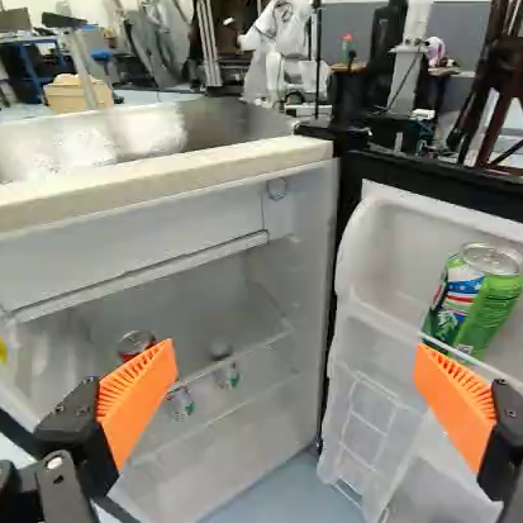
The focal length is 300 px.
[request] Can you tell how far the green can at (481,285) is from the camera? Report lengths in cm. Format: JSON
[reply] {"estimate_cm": 25.3}
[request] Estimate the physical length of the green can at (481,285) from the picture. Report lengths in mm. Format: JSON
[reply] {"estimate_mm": 102}
